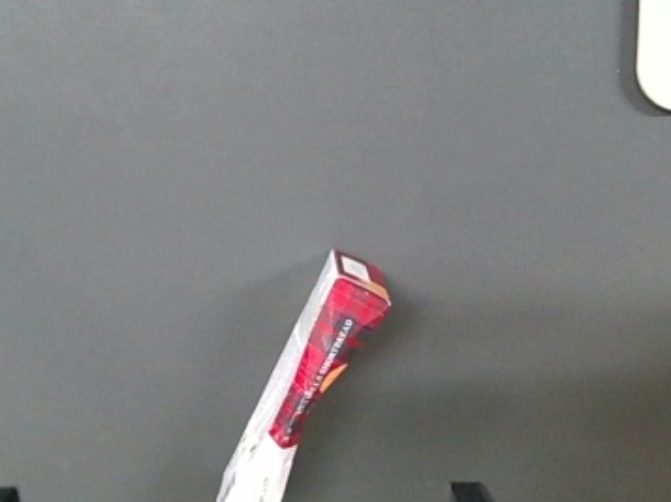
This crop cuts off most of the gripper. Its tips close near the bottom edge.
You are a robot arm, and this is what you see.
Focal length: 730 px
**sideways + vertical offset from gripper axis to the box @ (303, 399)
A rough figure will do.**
right 3cm; down 9cm

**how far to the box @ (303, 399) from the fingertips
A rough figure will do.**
32cm

